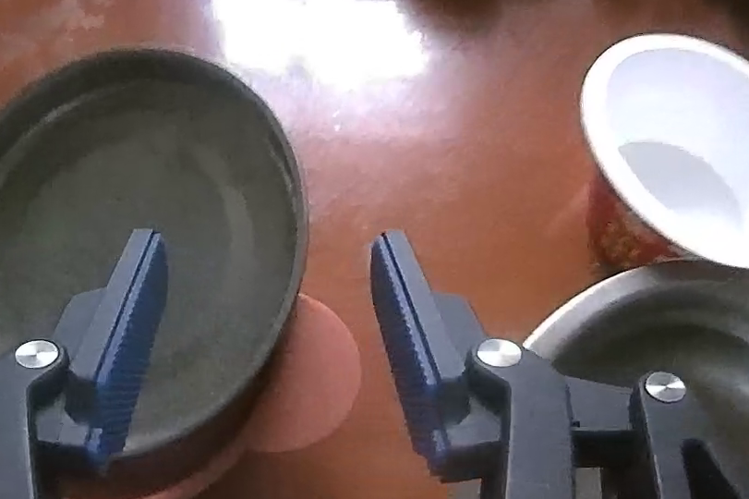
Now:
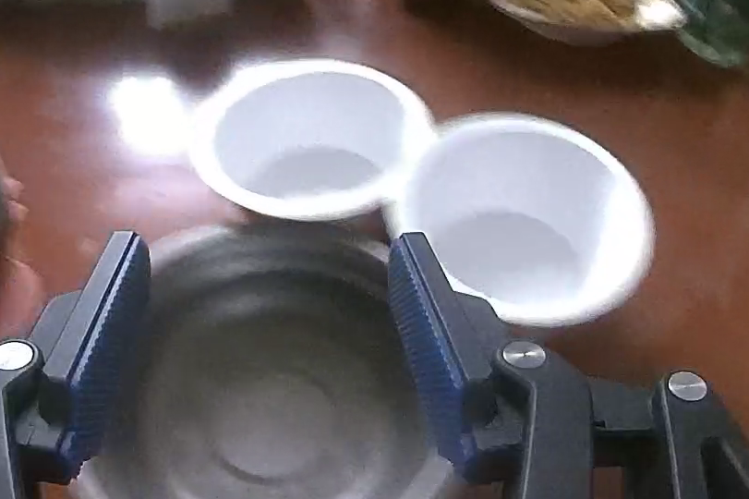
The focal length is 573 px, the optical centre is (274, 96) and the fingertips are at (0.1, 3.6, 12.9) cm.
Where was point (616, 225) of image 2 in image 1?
out of view
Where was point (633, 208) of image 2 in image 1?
out of view
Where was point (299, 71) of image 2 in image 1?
[664, 43]
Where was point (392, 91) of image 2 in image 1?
out of view
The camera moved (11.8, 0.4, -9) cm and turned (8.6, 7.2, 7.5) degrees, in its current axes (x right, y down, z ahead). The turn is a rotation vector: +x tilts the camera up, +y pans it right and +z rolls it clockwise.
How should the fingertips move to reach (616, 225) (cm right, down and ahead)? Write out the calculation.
In image 1: out of view, so can't triangulate
Depth ~ 20.5 cm
Right of the camera ~ 14.4 cm
Down from the camera ~ 5.4 cm
Offset = (right, down, depth) - fingertips = (14.4, 5.4, 20.5) - (0.1, 3.6, 12.9) = (14.3, 1.8, 7.6) cm
Between the fingers? no
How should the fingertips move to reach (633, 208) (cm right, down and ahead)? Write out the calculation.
In image 1: out of view, so can't triangulate
Depth ~ 19.7 cm
Right of the camera ~ 14.6 cm
Down from the camera ~ 4.5 cm
Offset = (right, down, depth) - fingertips = (14.6, 4.5, 19.7) - (0.1, 3.6, 12.9) = (14.5, 0.9, 6.8) cm
Between the fingers? no
